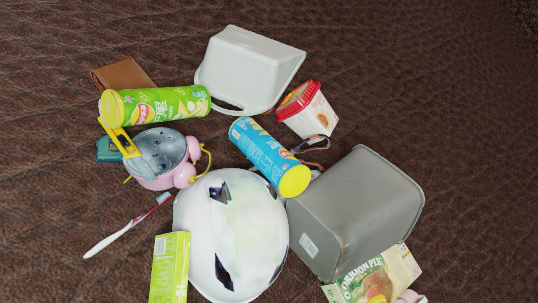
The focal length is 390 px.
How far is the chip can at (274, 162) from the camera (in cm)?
78.3
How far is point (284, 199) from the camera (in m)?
0.831
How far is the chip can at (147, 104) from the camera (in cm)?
76.0
